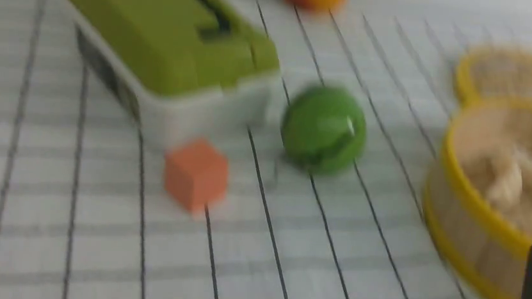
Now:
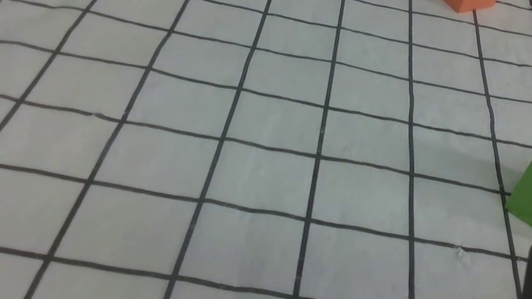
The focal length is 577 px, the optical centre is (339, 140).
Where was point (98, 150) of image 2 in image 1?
out of view
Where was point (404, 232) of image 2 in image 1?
out of view
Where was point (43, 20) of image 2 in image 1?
out of view
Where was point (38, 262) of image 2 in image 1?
out of view
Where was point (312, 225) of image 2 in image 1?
out of view
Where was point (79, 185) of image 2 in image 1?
out of view
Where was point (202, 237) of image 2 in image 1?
out of view
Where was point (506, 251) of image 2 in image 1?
out of view
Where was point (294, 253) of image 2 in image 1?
out of view
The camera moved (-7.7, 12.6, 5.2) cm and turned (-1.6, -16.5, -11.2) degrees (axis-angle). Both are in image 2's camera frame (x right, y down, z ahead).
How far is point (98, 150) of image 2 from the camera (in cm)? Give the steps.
In image 1: out of view, so can't triangulate
Depth ≈ 26.9 cm
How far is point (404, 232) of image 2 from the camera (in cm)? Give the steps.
In image 1: out of view, so can't triangulate
Depth ≈ 27.0 cm
